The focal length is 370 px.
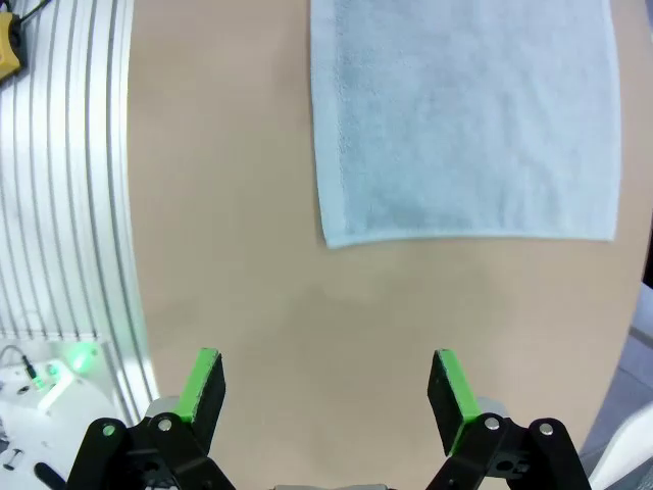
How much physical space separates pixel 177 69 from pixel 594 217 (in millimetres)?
424

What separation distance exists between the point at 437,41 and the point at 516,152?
0.12 m

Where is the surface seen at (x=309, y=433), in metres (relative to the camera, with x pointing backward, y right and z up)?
(-0.336, -0.018, -0.179)

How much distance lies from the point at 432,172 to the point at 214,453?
0.34 metres

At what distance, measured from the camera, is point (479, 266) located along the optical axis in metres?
0.32

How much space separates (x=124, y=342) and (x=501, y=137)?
1.603 ft

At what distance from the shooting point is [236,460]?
1.092 ft

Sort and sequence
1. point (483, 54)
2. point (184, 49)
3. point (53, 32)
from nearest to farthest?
point (184, 49) < point (483, 54) < point (53, 32)

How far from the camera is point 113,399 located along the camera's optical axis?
427 millimetres

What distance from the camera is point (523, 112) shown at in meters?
0.28

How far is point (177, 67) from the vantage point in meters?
0.24

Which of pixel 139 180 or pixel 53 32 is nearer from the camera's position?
pixel 139 180

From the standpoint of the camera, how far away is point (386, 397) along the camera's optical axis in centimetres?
33.7

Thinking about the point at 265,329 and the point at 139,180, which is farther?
the point at 265,329

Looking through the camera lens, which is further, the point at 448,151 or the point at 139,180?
the point at 448,151

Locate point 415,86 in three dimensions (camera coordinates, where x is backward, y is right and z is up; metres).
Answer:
(-0.267, 0.069, 0.131)

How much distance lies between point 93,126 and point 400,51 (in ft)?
1.12

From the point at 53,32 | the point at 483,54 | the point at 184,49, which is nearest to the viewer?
the point at 184,49

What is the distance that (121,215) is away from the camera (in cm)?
38.3

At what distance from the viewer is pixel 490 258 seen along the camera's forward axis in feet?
1.04

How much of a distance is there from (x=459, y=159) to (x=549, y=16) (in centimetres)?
19.2

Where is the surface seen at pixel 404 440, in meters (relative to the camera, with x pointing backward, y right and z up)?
(-0.359, 0.083, -0.204)

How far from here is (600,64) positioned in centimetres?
28.4
